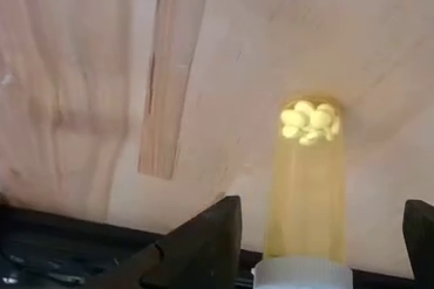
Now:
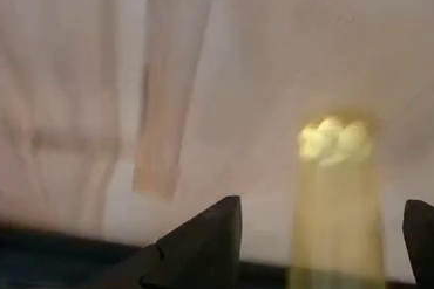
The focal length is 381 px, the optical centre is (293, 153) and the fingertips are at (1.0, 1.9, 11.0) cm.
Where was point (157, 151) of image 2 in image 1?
[160, 134]
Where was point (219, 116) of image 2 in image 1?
[212, 99]
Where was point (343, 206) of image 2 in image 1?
[314, 188]
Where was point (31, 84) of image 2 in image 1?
[57, 68]
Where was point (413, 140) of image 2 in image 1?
[374, 124]
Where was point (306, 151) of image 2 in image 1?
[283, 134]
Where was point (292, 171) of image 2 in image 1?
[273, 151]
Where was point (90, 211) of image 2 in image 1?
[98, 192]
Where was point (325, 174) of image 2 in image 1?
[299, 156]
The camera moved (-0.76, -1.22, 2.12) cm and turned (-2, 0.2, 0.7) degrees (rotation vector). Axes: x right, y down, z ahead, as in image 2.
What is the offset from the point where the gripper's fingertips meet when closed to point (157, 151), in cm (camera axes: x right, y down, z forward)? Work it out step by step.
In image 1: (160, 134)
Lens distortion: small
With the camera's turn undone = (160, 134) rotated by (2, -0.2, -0.7) degrees = (158, 122)
Disparity in y = 122 - 151 = -29 px
Pixels from centre = 122 - 153 = -31 px
Depth = (focal length * move down - pixels from centre * move ahead) / disparity = (381 * (-1.22) - (-31) * 2.12) / (-29) = (-464.82 - (-65.72)) / (-29) = -399.1 / (-29) = 13.8 cm
Right of the camera = (x - centre x) * depth / focal length = (157 - 293) * 13.8 / 381 = -4.9 cm
Down from the camera = (y - centre y) * depth / focal length = (151 - 153) * 13.8 / 381 = -0.1 cm
Offset = (right, down, depth) - fingertips = (-4.9, -0.1, 13.8) - (1.0, 1.9, 11.0) = (-5.9, -2.0, 2.8) cm
Between the fingers? no
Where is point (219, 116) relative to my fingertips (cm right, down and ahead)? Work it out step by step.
In image 1: (212, 99)
Lens distortion: small
With the camera's turn undone = (212, 99) rotated by (2, -0.2, -0.7) degrees = (209, 86)
Disparity in y = 86 - 116 = -30 px
Pixels from centre = 86 - 153 = -67 px
Depth = (focal length * move down - pixels from centre * move ahead) / disparity = (381 * (-1.22) - (-67) * 2.12) / (-30) = (-464.82 - (-142.04)) / (-30) = -322.78 / (-30) = 10.8 cm
Right of the camera = (x - centre x) * depth / focal length = (219 - 293) * 10.8 / 381 = -2.1 cm
Down from the camera = (y - centre y) * depth / focal length = (116 - 153) * 10.8 / 381 = -1.0 cm
Offset = (right, down, depth) - fingertips = (-2.1, -1.0, 10.8) - (1.0, 1.9, 11.0) = (-3.1, -2.9, -0.2) cm
Between the fingers? no
